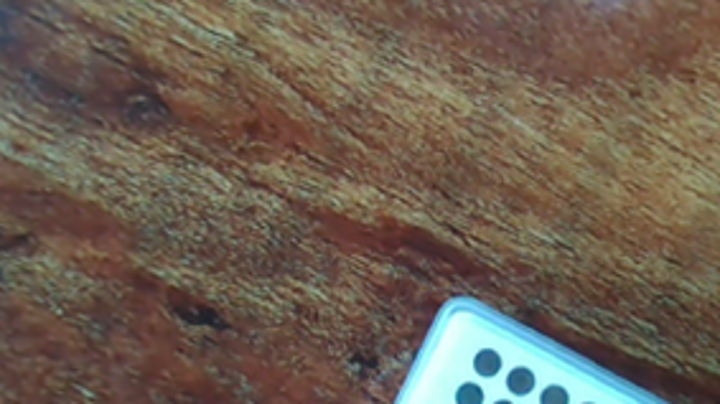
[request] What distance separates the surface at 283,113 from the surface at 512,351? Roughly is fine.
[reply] Estimated: 12 centimeters.
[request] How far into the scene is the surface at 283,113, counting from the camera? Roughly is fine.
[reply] 38 centimeters, roughly.
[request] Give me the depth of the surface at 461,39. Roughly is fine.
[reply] Somewhere near 38 centimeters.
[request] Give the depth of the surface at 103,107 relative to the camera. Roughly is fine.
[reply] Approximately 38 centimeters.
